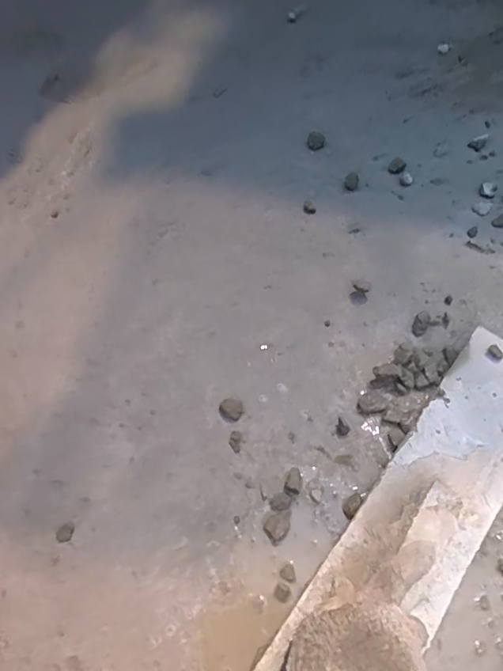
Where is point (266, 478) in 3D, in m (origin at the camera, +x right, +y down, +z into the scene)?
(0.018, 0.165, 0.532)

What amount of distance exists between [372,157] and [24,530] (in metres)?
0.75

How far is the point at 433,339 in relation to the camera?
0.61 metres

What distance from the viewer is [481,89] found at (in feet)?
2.86

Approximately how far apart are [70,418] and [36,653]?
0.791 ft

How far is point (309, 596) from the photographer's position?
1.472 ft

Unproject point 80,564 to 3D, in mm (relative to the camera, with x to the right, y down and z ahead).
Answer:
(-185, 248, 496)

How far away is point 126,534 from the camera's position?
508 millimetres

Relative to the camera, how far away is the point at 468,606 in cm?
45.3

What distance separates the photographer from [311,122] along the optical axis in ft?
2.75

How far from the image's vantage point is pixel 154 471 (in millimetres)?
540

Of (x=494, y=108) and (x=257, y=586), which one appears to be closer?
(x=257, y=586)

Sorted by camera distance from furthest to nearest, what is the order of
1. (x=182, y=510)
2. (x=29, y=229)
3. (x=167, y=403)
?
(x=29, y=229) > (x=167, y=403) > (x=182, y=510)

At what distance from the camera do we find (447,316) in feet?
2.04

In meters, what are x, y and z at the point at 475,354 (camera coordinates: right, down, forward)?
(0.276, 0.024, 0.565)

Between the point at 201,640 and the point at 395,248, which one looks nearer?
the point at 201,640

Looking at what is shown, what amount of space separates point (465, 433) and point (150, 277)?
465mm

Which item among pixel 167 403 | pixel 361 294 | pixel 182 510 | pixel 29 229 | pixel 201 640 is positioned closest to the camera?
pixel 201 640

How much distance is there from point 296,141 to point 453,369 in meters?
0.50

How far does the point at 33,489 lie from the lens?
536 millimetres

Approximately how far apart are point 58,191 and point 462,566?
2.655 feet

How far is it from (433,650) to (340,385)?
0.934 feet

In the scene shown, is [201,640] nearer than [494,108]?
Yes
